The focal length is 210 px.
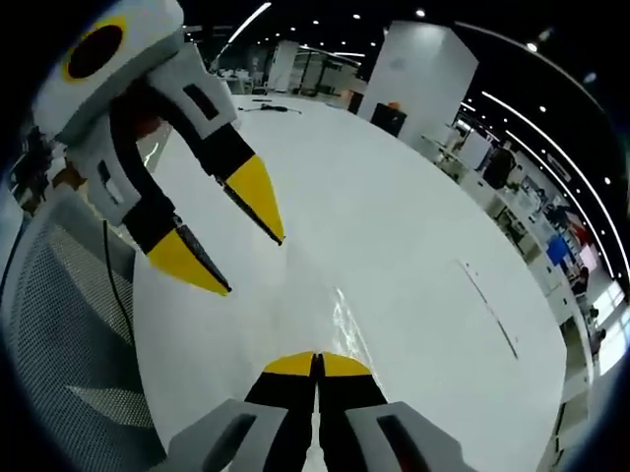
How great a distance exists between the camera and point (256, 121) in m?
0.643

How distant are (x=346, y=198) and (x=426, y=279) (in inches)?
8.97

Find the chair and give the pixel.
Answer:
(69, 324)

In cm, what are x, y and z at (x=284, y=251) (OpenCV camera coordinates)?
(-4.3, 0.1, 28.6)

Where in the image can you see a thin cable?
[108,265]

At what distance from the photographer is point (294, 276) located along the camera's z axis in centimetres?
26.4

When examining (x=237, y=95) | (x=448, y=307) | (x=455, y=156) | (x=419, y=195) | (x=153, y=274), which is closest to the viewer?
(x=153, y=274)

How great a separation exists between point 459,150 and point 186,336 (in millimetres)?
2526

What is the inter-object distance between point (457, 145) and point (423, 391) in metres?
2.434

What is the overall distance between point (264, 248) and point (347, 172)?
0.341m

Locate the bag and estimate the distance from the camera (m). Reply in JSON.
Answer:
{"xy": [345, 320], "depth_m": 0.241}

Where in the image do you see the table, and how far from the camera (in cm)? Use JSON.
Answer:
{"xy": [413, 197], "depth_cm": 53.3}

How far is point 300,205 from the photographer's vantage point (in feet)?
1.193

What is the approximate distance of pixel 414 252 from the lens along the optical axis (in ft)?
1.203

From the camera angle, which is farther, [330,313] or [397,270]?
[397,270]

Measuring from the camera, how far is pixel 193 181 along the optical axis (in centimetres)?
33.2

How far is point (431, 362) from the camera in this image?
223 mm

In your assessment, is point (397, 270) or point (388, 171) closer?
point (397, 270)

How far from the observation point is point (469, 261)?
409 mm

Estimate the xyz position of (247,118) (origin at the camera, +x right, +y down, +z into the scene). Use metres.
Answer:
(-0.264, -0.512, 0.654)

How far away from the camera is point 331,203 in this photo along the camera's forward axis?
0.392 metres
